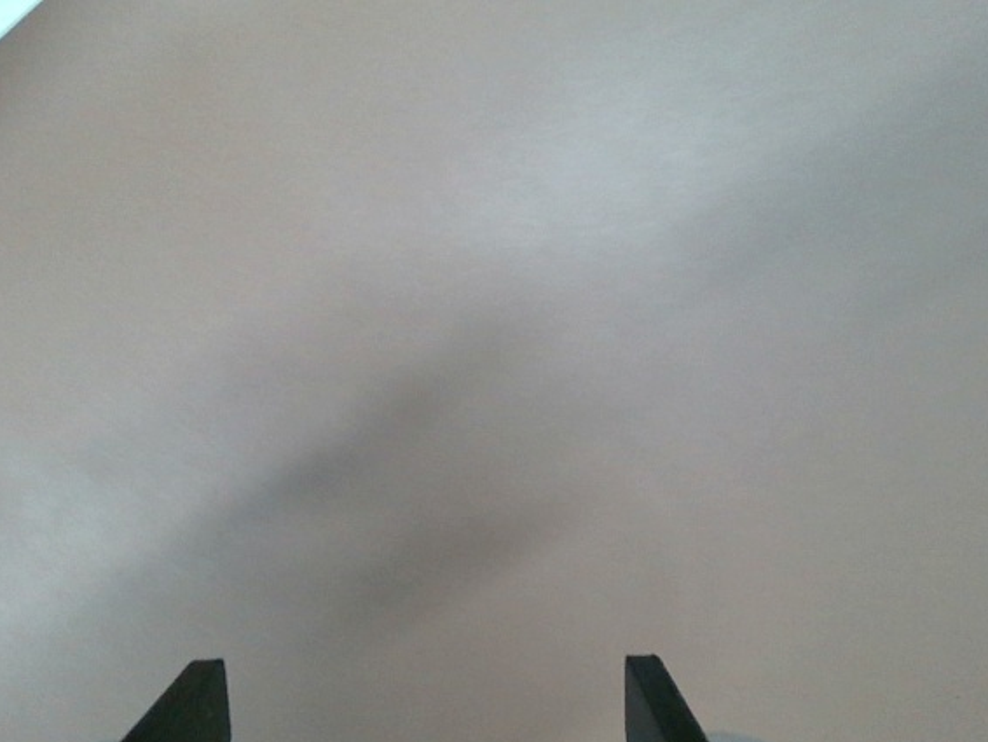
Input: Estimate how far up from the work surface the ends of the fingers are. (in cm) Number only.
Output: 20.0
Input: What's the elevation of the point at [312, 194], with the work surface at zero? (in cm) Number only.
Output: 0.0
